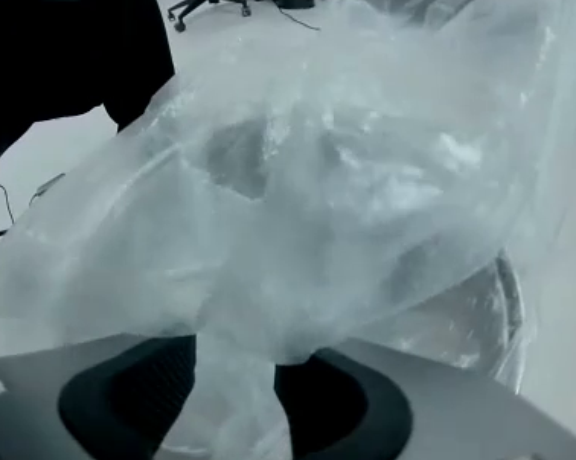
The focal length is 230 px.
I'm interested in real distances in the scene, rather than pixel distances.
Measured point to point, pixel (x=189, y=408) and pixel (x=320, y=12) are 167 cm apart.
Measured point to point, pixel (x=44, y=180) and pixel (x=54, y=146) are 19 cm apart.
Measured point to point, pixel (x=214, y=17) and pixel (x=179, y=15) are 22 cm apart.
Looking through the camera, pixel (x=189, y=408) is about 30 cm away.
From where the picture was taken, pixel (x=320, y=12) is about 98 cm away.
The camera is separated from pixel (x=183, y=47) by 85 cm.
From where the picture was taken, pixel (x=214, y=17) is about 103 cm away.
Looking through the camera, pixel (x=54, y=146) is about 58 cm away.
